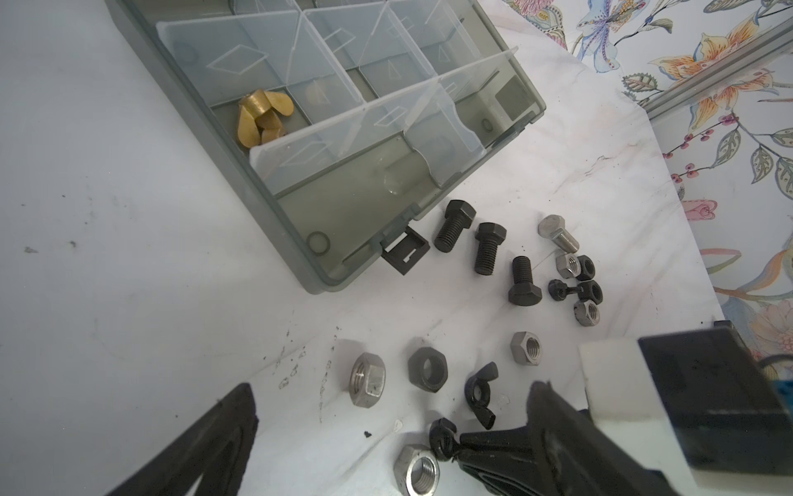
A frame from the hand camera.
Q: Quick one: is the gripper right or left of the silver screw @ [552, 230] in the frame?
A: left
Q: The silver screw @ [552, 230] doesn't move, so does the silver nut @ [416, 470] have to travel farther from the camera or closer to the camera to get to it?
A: farther
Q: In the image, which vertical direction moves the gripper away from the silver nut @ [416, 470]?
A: up
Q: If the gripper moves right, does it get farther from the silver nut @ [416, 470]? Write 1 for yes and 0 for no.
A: 0
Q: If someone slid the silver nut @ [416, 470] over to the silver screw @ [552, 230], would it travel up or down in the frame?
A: up
